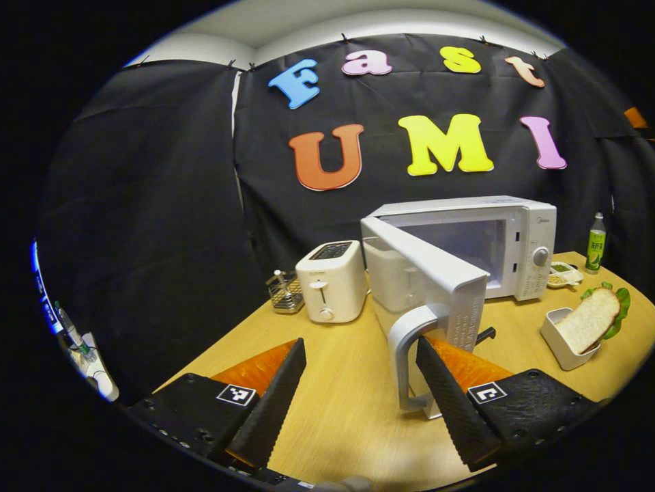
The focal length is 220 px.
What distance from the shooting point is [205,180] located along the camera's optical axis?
776 mm

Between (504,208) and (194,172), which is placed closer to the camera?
(504,208)

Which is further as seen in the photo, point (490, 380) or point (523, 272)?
point (523, 272)

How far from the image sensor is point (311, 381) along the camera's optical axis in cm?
30.9

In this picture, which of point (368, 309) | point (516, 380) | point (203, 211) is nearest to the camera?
point (516, 380)

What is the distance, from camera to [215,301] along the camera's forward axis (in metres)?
0.817

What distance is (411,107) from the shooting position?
26.94 inches

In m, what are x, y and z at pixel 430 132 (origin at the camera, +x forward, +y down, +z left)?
(0.691, -0.521, -0.390)

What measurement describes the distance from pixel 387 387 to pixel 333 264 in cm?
28.9

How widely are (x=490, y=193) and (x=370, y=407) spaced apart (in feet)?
2.908

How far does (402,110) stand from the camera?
27.55 inches

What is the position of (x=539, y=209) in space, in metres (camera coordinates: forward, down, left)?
(0.266, -0.086, -0.403)

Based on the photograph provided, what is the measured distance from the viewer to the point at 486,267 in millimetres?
453

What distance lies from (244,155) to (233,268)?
22.82 inches

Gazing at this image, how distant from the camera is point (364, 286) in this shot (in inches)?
21.74

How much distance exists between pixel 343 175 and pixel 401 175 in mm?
228

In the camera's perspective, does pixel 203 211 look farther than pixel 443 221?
Yes

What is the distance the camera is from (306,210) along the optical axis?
0.885 meters

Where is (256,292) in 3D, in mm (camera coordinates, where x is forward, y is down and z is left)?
(965, 243, 336)

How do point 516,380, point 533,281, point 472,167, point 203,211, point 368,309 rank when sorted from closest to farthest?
point 516,380 → point 533,281 → point 368,309 → point 472,167 → point 203,211

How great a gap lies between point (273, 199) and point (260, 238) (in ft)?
0.690

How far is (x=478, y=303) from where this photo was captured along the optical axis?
0.383 feet

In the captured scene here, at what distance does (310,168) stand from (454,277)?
2.752 feet
